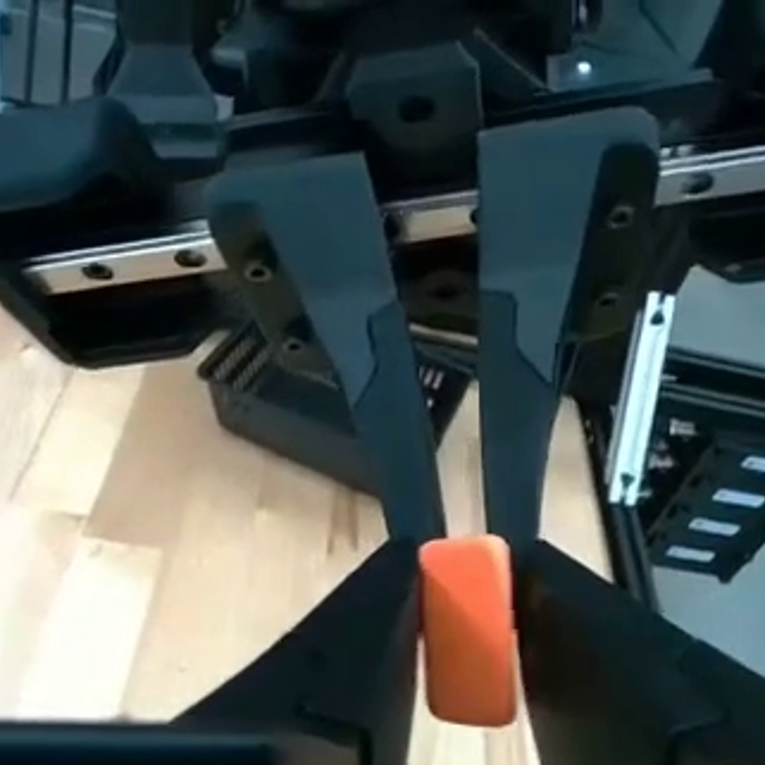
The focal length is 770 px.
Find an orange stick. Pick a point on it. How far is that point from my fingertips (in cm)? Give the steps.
Where the fingertips would meet: at (462, 572), depth ≈ 11.0 cm
Orange stick: at (465, 630), depth ≈ 9.6 cm
Ahead = object depth − fingertip depth = 9.6 − 11.0 = -1.4 cm
Right of the fingertips ≈ -0.1 cm
Down from the fingertips ≈ 0.5 cm
Distance = √(ahead² + right² + down²) = √((-1.4)² + (-0.1)² + 0.5²) = 1.5 cm
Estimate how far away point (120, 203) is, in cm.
16.0
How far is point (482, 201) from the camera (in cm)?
12.8
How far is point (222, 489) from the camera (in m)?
0.486
